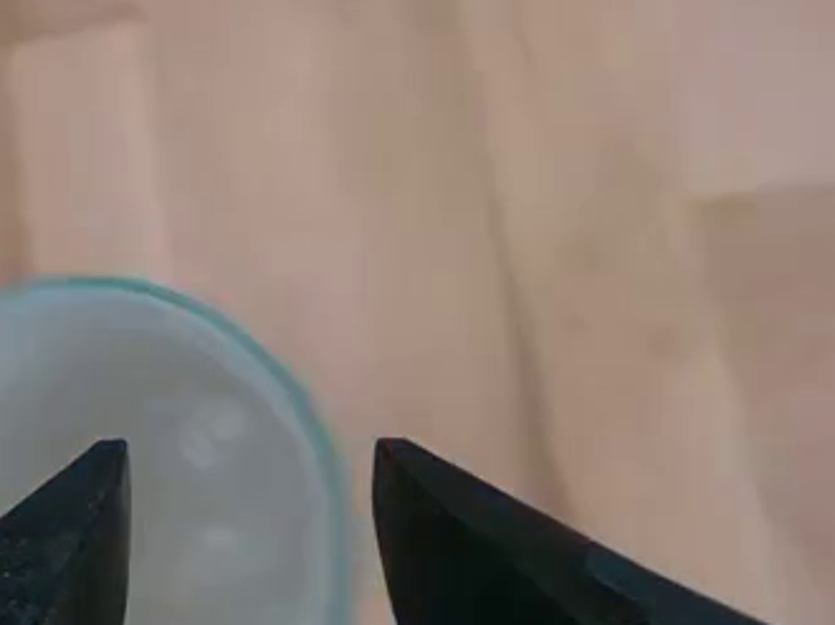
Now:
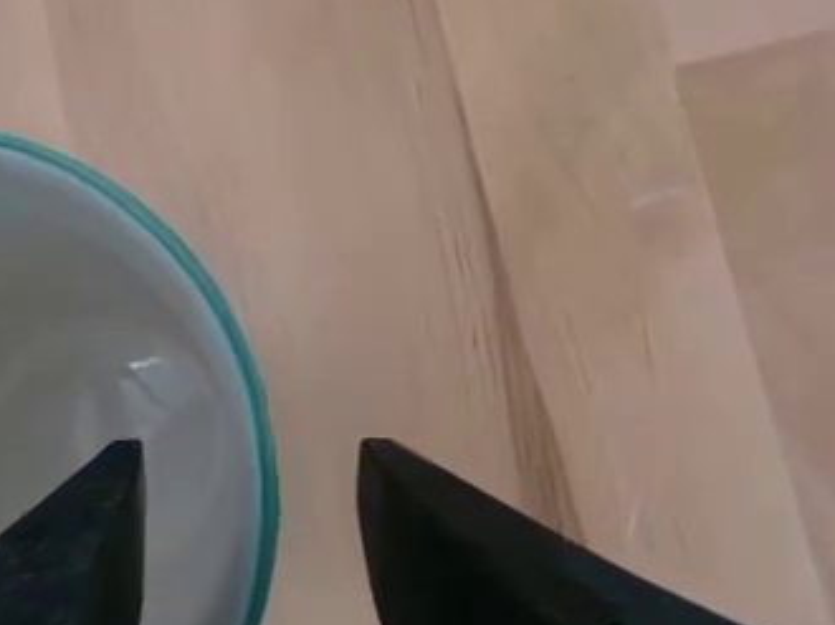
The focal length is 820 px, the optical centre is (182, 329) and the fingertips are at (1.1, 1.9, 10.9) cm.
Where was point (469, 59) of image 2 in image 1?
[514, 186]
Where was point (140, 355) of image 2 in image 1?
[221, 431]
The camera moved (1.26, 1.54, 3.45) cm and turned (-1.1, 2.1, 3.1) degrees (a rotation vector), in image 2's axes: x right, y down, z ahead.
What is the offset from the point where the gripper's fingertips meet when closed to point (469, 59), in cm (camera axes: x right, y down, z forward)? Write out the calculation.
Same point in image 1: (514, 186)
Lens distortion: small
With the camera's turn undone = (514, 186) rotated by (1.1, -2.1, -3.1) degrees = (472, 155)
Parallax in y = 155 - 59 = 96 px
Pixels from centre = 155 - 329 = -174 px
Depth = (focal length * move down - pixels from centre * move ahead) / parallax = (820 * 1.54 - (-174) * 3.45) / 96 = (1262.8 - (-600.3)) / 96 = 1863.1 / 96 = 19.4 cm
Right of the camera = (x - centre x) * depth / focal length = (469 - 182) * 19.4 / 820 = 6.8 cm
Down from the camera = (y - centre y) * depth / focal length = (59 - 329) * 19.4 / 820 = -6.4 cm
Offset = (right, down, depth) - fingertips = (6.8, -6.4, 19.4) - (1.1, 1.9, 10.9) = (5.7, -8.3, 8.5) cm
Between the fingers? no
